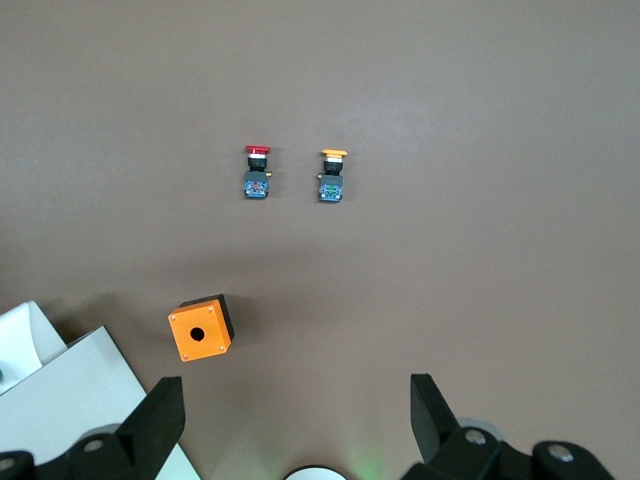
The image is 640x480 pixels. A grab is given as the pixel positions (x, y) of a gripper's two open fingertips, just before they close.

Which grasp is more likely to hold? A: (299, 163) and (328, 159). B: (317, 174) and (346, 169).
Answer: B

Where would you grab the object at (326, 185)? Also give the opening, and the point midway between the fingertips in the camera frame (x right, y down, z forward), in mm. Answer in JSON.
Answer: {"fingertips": [[315, 174], [349, 177]], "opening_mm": 52, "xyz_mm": [16, -103, 603]}

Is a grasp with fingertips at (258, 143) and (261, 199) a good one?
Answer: Yes

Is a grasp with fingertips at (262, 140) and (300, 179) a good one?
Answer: No

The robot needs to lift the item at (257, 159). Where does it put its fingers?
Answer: [[241, 171], [278, 172]]

